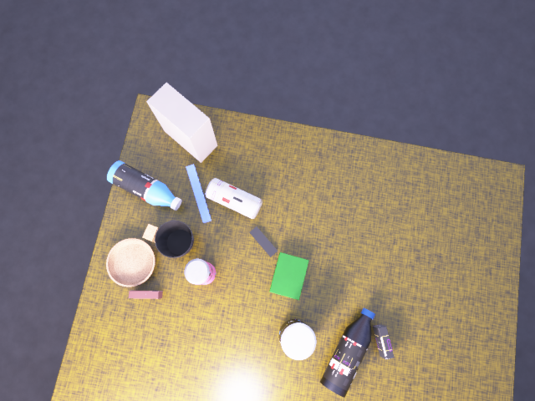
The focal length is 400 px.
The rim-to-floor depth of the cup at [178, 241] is 6.9 cm.
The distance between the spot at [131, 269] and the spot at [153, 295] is 9.5 cm.
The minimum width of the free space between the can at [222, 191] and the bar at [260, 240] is 2.0 cm.
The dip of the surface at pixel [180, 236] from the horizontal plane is 0°.
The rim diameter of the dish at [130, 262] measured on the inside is 10.6 cm.
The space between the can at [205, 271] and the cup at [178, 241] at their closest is 3.0 cm.
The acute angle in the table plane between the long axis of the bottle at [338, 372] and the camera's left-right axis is 61°.
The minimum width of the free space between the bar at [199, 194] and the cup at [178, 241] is 3.8 cm.
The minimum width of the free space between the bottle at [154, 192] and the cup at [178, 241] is 3.5 cm.
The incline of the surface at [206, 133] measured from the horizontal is 90°.
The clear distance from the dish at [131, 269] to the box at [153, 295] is 0.8 cm.
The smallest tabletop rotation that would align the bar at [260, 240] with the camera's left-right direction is 49°.
